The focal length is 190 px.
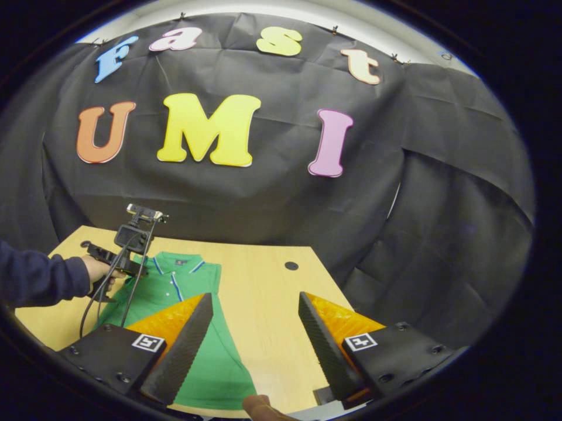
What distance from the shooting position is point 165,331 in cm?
7.2

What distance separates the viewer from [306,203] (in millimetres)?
767

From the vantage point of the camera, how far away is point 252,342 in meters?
0.325

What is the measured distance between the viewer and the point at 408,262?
0.734 meters

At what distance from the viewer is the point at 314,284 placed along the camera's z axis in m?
0.597

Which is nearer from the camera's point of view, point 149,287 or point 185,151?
point 149,287

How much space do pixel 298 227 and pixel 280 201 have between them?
0.160 metres

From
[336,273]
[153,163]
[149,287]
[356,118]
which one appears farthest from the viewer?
[336,273]

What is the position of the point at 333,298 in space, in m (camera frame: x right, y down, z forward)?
(0.181, 0.318, 0.534)

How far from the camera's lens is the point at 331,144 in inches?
27.40

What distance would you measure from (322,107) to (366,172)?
0.369 m

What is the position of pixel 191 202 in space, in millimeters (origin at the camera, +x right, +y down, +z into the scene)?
(-332, -36, 649)

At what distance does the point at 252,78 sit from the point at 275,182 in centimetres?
48.8

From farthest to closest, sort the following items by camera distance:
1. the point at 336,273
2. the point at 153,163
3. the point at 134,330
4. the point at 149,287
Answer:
1. the point at 336,273
2. the point at 153,163
3. the point at 149,287
4. the point at 134,330

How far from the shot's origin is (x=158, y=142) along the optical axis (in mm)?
539

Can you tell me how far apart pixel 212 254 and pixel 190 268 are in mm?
129

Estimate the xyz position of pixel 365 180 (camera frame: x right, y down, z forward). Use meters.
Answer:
(0.390, -0.155, 0.792)

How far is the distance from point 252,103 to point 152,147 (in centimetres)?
41.1

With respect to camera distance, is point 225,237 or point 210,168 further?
point 225,237

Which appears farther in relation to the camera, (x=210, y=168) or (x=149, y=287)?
(x=210, y=168)

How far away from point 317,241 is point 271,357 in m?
0.629

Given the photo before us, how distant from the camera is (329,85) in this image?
0.625 m

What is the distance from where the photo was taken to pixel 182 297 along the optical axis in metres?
0.399
